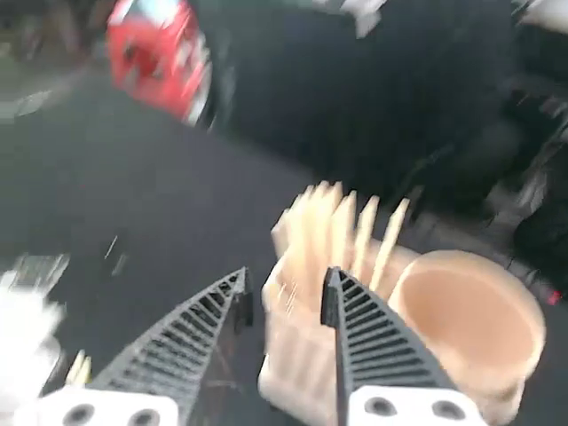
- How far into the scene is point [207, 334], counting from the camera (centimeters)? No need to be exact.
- 10 centimeters.
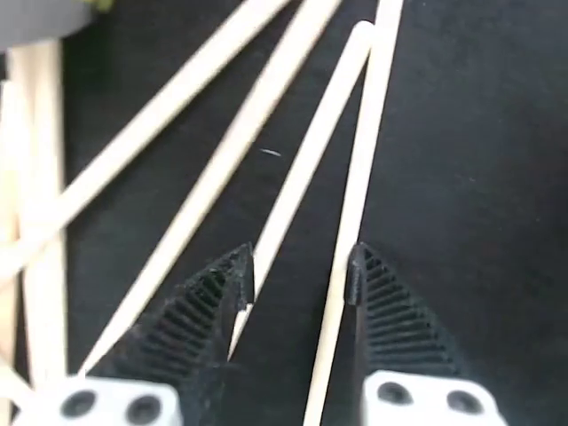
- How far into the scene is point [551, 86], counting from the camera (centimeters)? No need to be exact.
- 11 centimeters.
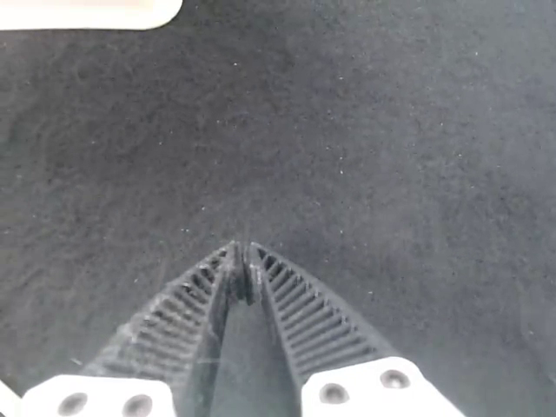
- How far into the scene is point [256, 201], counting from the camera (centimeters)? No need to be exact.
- 16 centimeters.
